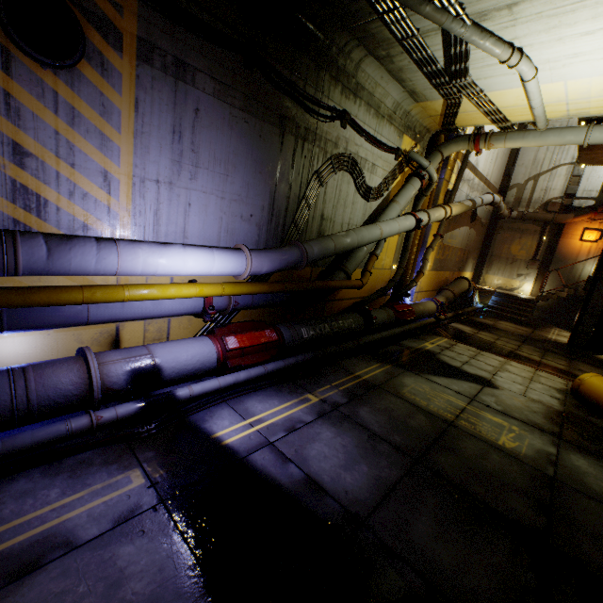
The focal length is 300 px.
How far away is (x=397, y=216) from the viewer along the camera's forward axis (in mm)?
9578

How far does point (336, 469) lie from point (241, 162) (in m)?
5.61

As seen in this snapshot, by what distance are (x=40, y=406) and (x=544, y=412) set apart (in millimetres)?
8930

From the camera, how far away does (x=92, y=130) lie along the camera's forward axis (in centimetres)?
421

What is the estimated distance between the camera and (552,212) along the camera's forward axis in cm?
1795

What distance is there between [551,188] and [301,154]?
18.8 meters

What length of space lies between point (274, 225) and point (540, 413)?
7.11 metres

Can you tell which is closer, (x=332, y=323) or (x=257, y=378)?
(x=257, y=378)

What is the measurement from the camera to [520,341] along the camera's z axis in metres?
12.2

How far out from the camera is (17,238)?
3.14 m

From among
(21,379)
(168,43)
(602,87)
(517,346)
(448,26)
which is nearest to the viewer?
(21,379)

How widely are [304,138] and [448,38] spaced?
3.34 metres

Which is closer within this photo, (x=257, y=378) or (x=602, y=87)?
(x=257, y=378)

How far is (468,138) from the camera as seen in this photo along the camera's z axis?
10.4 metres

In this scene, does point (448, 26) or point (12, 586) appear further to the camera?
point (448, 26)

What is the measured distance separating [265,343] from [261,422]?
5.77 feet

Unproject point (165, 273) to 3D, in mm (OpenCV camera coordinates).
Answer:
(-1960, -400, 4340)

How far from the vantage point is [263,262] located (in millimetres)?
5512

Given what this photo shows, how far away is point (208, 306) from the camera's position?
541 cm

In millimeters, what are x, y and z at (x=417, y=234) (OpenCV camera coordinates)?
(4689, -2714, 12148)

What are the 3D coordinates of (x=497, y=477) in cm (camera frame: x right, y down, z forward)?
(281, 252, 432)

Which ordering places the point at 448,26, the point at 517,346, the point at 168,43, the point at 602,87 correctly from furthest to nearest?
1. the point at 517,346
2. the point at 602,87
3. the point at 448,26
4. the point at 168,43

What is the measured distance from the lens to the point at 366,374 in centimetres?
687
